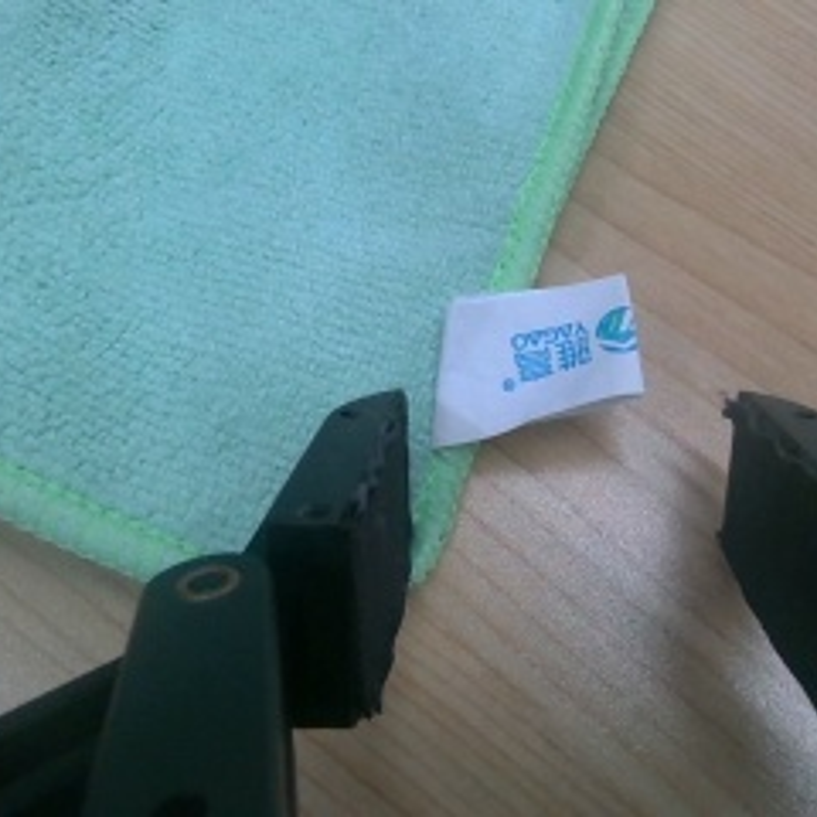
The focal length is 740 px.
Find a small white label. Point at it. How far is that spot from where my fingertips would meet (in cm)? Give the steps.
Where the fingertips would meet: pixel (564, 451), depth ~ 11.2 cm
Small white label: pixel (539, 345), depth ~ 9.8 cm
Forward = object depth - fingertip depth = 9.8 - 11.2 = -1.4 cm
Right of the fingertips ~ -0.4 cm
Down from the fingertips ~ -1.5 cm
Distance = sqrt(forward**2 + right**2 + down**2) = sqrt((-1.4)**2 + (-0.4)**2 + (-1.5)**2) = 2.1 cm
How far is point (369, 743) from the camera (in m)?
0.102
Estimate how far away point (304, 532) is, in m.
0.066
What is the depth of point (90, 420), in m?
0.101
